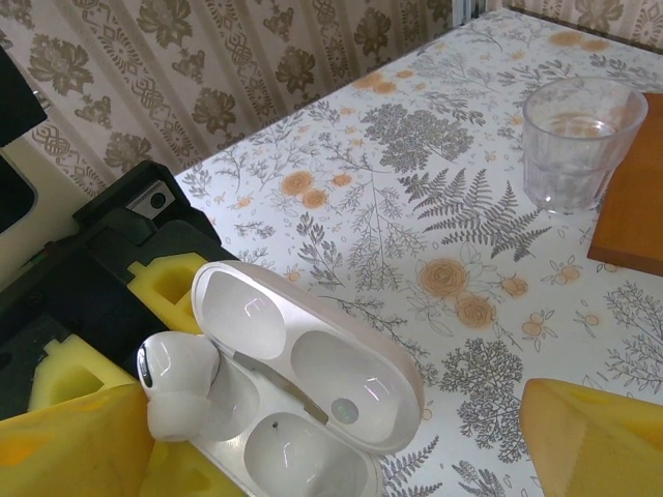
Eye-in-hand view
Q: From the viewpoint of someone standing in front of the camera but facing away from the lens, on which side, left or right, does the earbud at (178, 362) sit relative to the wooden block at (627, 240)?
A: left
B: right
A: A
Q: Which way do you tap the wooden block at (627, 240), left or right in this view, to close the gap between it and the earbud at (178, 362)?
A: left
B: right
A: A
